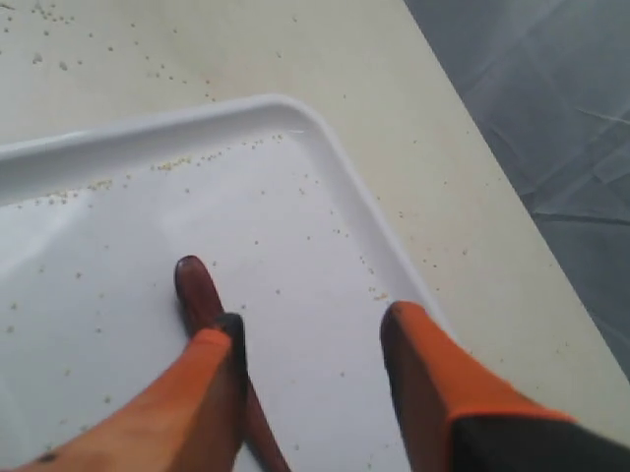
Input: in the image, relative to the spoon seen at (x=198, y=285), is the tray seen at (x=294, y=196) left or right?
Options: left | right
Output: right
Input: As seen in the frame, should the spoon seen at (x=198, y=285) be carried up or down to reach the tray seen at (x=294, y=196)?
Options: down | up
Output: up
